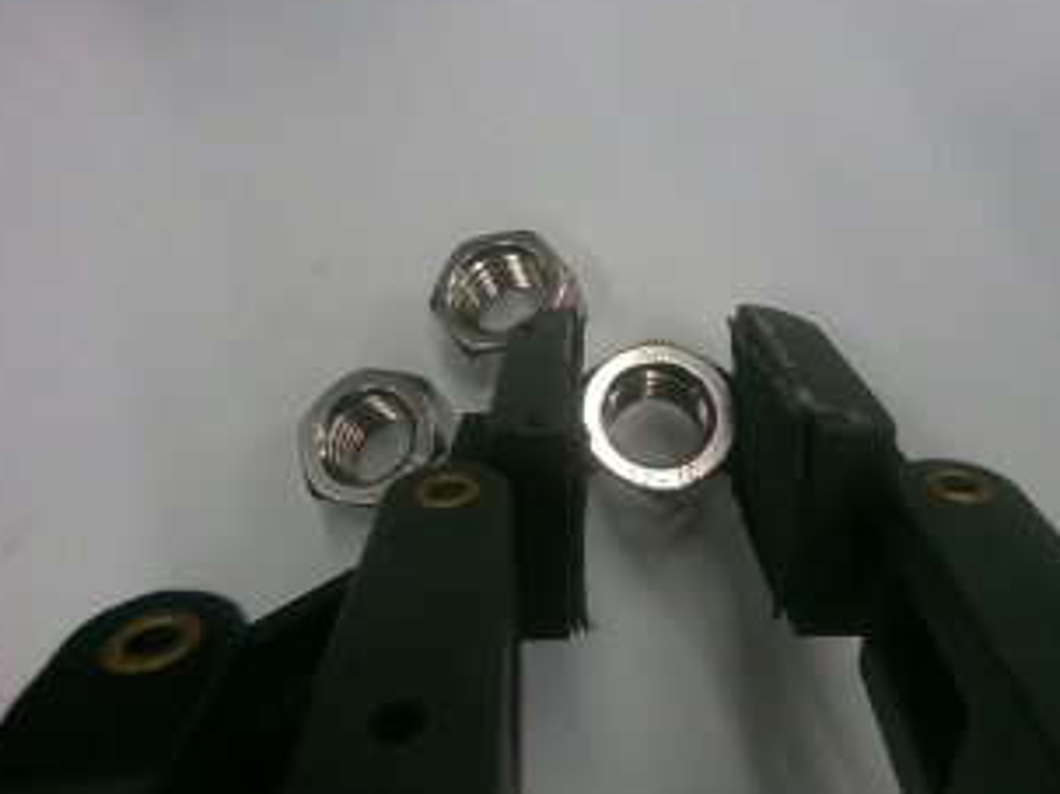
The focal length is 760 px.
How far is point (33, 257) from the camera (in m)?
0.147
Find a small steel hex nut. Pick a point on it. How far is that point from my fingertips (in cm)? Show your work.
Where the fingertips would meet: at (664, 439), depth ≈ 11.2 cm
Small steel hex nut: at (505, 264), depth ≈ 11.9 cm
Ahead = object depth − fingertip depth = 11.9 − 11.2 = 0.7 cm
Right of the fingertips ≈ -2.4 cm
Down from the fingertips ≈ -2.7 cm
Straight-line distance = √(ahead² + right² + down²) = √(0.7² + (-2.4)² + (-2.7)²) = 3.7 cm
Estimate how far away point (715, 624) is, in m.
0.105
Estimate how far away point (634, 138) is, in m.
0.138
